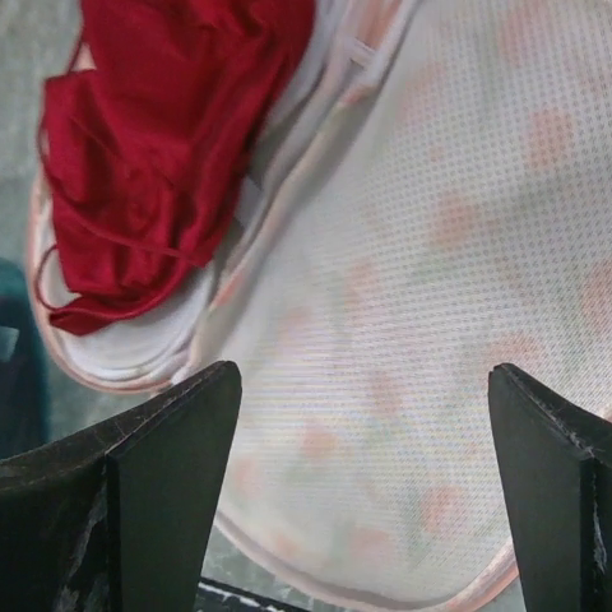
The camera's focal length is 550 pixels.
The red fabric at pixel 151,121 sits 197 mm from the gripper's fingertips.
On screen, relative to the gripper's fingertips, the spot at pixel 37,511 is lower.
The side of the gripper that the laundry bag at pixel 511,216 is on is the right.
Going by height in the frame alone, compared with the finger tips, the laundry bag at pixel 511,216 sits higher.
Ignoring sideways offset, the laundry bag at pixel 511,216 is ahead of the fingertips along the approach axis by 89 mm.
